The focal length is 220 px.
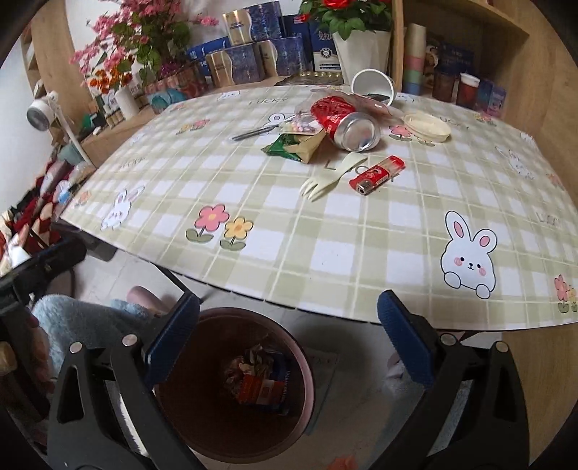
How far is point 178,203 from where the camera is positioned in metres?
0.27

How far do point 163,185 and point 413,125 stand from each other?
42.0 centimetres

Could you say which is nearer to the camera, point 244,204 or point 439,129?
point 244,204

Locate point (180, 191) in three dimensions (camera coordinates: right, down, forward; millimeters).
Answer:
(-153, -56, 281)

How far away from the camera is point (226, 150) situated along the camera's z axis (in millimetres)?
329

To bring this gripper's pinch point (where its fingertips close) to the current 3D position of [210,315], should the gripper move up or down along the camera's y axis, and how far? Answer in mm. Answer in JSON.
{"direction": "down", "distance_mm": 100}

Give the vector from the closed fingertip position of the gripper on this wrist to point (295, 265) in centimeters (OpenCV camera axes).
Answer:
(0.4, -0.7, 6.1)

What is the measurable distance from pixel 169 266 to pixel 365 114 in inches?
11.28

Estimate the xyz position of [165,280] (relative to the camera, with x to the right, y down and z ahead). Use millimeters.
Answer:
(-494, 193, 780)

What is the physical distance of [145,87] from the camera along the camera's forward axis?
0.62 metres

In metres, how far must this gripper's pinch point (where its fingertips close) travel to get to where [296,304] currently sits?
0.04

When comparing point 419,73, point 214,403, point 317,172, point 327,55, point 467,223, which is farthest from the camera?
point 327,55

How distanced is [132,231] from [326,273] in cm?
25.5

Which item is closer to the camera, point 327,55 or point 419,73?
point 419,73

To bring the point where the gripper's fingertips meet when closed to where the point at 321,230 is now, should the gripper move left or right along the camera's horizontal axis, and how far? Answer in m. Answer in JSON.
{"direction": "right", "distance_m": 0.029}

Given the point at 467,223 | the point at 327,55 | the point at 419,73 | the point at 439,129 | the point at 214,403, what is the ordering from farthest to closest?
the point at 327,55 → the point at 419,73 → the point at 214,403 → the point at 439,129 → the point at 467,223

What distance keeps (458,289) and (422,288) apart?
3.9 cm

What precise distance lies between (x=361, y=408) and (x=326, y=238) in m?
0.56

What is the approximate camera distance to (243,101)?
0.48m

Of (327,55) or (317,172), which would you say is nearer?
(317,172)

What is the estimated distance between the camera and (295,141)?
0.861ft

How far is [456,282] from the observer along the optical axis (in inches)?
6.07

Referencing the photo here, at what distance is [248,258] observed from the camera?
0.20 m

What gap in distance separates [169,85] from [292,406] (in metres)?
1.06

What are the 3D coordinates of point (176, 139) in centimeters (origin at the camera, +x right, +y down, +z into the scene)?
(-24.2, -19.7, 40.3)

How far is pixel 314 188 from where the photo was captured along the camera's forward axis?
0.789 feet

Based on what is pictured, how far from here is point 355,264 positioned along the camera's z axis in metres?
0.18
